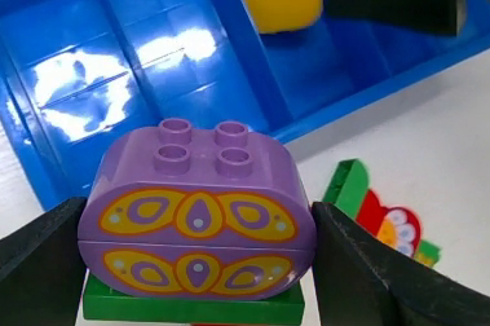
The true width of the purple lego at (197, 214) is six centimetres.
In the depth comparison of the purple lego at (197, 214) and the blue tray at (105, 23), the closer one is the purple lego.
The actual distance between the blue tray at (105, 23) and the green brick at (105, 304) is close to thirty centimetres.
